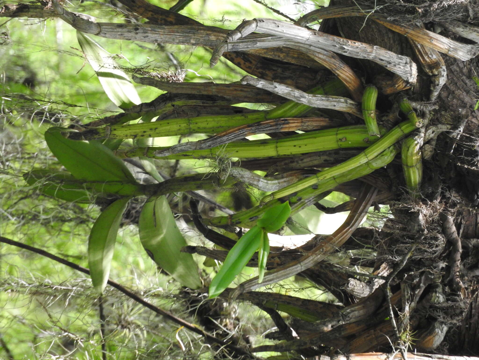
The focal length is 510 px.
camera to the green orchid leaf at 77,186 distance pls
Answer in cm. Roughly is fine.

63

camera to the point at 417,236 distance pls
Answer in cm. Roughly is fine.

53

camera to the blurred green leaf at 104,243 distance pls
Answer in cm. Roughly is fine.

60

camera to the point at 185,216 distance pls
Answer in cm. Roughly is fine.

81

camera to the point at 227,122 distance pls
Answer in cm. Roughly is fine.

54

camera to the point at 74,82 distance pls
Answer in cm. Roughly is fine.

79

